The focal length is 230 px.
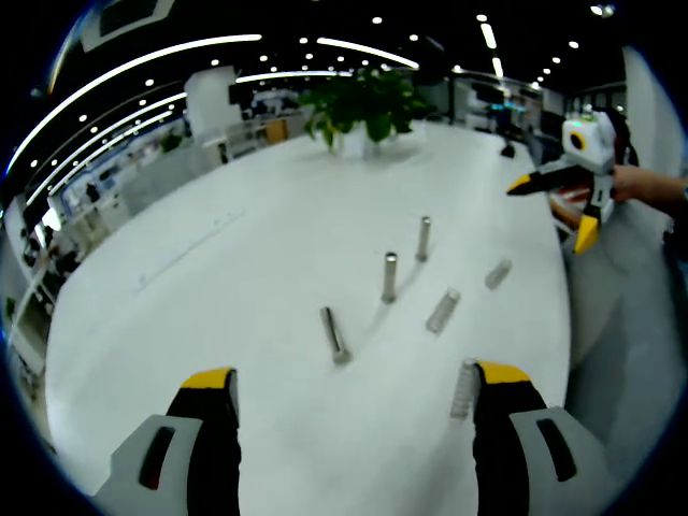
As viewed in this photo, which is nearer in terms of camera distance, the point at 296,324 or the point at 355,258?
the point at 296,324

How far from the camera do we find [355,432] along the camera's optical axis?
137mm

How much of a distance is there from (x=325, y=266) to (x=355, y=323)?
0.306ft

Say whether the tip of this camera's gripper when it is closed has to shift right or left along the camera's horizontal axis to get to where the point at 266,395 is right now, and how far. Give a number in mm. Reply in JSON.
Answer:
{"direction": "left", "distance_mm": 76}

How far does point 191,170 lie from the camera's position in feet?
2.478

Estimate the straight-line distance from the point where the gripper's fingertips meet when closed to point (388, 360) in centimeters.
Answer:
7.8

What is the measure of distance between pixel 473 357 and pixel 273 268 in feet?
0.830

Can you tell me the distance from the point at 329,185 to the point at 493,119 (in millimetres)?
4829

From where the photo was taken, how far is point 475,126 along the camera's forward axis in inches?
144.94

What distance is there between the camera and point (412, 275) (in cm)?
25.8

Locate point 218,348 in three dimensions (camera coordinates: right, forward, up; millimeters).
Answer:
(-137, 197, -89)

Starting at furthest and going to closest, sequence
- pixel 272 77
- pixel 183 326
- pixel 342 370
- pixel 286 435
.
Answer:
pixel 272 77
pixel 183 326
pixel 342 370
pixel 286 435

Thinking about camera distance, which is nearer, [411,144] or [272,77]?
[411,144]

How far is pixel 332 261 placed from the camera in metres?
0.288

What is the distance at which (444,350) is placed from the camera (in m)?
0.183

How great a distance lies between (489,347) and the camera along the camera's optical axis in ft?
0.579

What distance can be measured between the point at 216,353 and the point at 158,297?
0.174 m

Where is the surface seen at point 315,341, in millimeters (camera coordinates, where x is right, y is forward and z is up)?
(-33, 203, -73)

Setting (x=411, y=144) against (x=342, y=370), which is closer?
(x=342, y=370)

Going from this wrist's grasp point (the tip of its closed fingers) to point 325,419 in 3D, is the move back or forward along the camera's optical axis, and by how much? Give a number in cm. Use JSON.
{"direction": "forward", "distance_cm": 3.1}

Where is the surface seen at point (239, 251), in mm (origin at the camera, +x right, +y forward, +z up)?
(-172, 323, 19)

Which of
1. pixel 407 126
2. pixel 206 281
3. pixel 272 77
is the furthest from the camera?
pixel 272 77

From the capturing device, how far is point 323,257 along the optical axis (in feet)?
0.973

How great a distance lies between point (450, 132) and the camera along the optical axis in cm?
109.6

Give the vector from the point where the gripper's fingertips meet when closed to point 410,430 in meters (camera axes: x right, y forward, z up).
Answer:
(0.041, 0.019, -0.067)

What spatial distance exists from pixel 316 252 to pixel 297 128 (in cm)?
397.8

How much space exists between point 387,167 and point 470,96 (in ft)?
16.490
